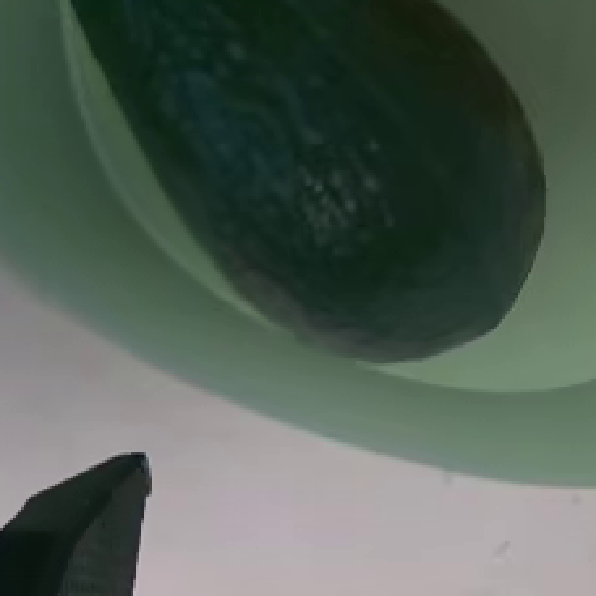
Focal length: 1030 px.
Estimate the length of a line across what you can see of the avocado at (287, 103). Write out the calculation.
Real size ≈ 5.5 cm
Opposite edges: (162, 190), (433, 2)
Size in pixels = √((433 − 162)² + (190 − 2)²) = 330 px
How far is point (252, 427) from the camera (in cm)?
22.8
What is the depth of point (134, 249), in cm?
20.2
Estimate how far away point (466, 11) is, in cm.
21.5
